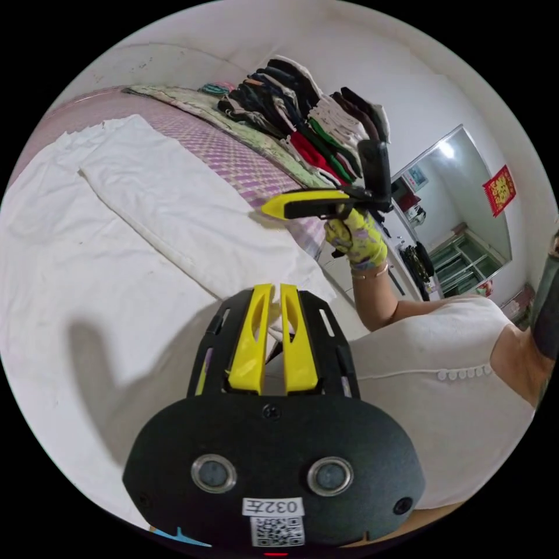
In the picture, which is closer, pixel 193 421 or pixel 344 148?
pixel 193 421

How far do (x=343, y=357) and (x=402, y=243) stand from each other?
6.748ft

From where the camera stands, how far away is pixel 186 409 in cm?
4.3

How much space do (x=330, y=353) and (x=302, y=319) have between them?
2.5cm

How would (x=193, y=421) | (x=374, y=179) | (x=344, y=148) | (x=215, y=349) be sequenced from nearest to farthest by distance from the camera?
(x=193, y=421)
(x=215, y=349)
(x=374, y=179)
(x=344, y=148)

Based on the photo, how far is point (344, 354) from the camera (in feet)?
0.235

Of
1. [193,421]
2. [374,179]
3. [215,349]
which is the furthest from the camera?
[374,179]

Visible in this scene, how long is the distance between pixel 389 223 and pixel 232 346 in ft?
6.658

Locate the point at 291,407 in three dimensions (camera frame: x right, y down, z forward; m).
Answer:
(0.004, 0.042, 0.048)

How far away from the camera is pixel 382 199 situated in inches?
7.28

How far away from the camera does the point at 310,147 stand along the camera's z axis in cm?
49.6

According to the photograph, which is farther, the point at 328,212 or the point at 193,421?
the point at 328,212

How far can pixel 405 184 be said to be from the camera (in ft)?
8.785

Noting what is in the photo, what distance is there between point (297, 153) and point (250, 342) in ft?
2.345

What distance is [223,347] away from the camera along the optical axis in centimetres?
7.4

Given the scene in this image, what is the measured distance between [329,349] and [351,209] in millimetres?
180

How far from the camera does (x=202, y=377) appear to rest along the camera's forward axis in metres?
0.062

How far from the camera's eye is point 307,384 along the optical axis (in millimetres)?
60

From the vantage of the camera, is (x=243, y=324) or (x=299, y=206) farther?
(x=299, y=206)

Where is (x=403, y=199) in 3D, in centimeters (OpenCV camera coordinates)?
(278.8, -194.5, 278.0)

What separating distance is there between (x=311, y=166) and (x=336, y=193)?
480 mm

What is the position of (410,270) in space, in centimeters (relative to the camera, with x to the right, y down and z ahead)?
(132.9, -15.1, 136.1)

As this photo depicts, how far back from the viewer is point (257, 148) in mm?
479
